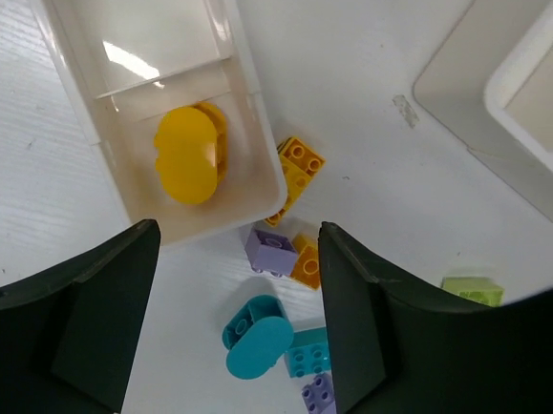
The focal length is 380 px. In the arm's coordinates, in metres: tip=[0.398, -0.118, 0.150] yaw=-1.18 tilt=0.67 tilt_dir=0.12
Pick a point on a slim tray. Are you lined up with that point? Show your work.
Slim tray: pixel (147, 4)
Going straight down, the gripper lands at: (207, 177)
Error right in the picture ≈ -0.035 m
Error up in the picture ≈ 0.110 m
Picture right, in the arm's axes = (cos(yaw), sin(yaw)) = (cos(-1.18), sin(-1.18)) = (0.381, -0.925)
Picture up, in the arm's axes = (-sin(yaw), cos(yaw)) = (0.925, 0.381)
Move = error right · picture right + error up · picture up = -0.035 · (0.381, -0.925) + 0.110 · (0.925, 0.381) = (0.088, 0.074) m
Goal = tip + move = (0.398, -0.118) + (0.088, 0.074) = (0.486, -0.044) m
Distance to move = √(0.088² + 0.074²) = 0.115 m
Lined up (within 0.02 m)? 0.115 ≥ 0.02, so no
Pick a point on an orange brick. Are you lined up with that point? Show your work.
Orange brick: pixel (188, 156)
Going straight down, the gripper lands at: (207, 177)
Error right in the picture ≈ -0.013 m
Error up in the picture ≈ 0.014 m
Picture right, in the arm's axes = (cos(yaw), sin(yaw)) = (cos(-1.18), sin(-1.18)) = (0.381, -0.925)
Picture up, in the arm's axes = (-sin(yaw), cos(yaw)) = (0.925, 0.381)
Move = error right · picture right + error up · picture up = -0.013 · (0.381, -0.925) + 0.014 · (0.925, 0.381) = (0.008, 0.017) m
Goal = tip + move = (0.398, -0.118) + (0.008, 0.017) = (0.406, -0.101) m
Distance to move = √(0.008² + 0.017²) = 0.019 m
Lined up (within 0.02 m)? 0.019 < 0.02, so yes
